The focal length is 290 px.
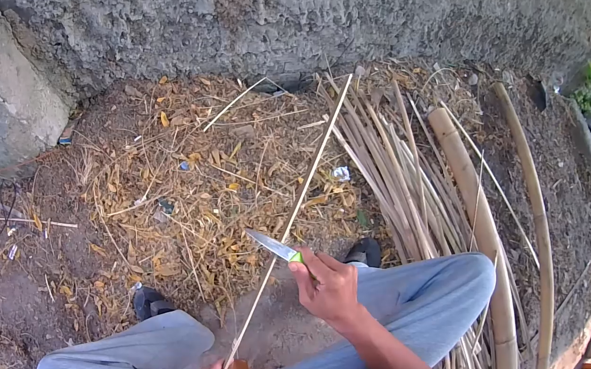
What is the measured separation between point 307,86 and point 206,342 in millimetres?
941

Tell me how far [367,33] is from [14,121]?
1179 mm

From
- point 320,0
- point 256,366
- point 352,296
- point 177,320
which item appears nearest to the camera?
point 352,296

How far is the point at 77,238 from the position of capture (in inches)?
28.49

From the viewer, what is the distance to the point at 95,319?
67.2cm

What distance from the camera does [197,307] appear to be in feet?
2.456

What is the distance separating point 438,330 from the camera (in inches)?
16.84

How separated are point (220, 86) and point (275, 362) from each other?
2.958 ft

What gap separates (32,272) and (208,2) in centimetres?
103.1

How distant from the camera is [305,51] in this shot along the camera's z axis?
0.953 m

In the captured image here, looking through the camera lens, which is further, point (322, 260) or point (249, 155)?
point (249, 155)

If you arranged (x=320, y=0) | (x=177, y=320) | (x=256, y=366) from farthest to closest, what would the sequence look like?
(x=320, y=0), (x=256, y=366), (x=177, y=320)

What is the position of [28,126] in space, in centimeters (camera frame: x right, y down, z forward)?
(-77.5, -18.1, 58.3)

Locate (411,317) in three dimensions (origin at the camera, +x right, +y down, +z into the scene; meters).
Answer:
(0.214, 0.227, 0.449)

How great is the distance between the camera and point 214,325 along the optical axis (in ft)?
2.418

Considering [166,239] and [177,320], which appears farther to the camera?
[166,239]

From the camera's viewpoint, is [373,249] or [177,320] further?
[373,249]

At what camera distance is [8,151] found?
1.899 ft

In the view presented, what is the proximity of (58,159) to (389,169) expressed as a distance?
108.4cm

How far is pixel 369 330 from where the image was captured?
0.395 metres

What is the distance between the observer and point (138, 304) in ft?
2.301

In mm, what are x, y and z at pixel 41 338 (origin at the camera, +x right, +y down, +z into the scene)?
(-811, 537, 596)

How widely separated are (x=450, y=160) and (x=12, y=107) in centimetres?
141.1
